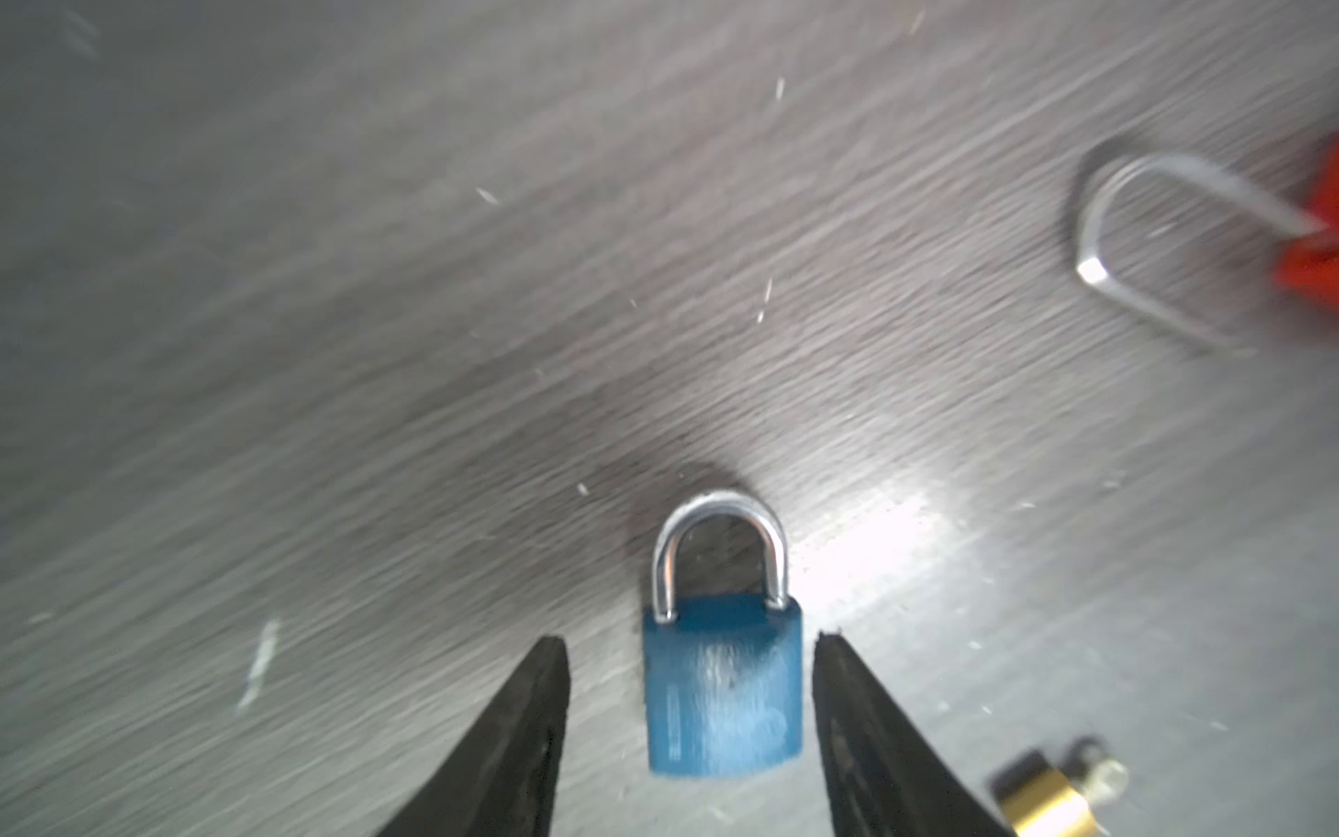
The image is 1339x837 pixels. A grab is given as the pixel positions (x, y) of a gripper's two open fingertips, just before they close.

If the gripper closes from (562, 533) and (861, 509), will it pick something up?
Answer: No

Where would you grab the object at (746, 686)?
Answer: [[599, 630], [838, 613]]

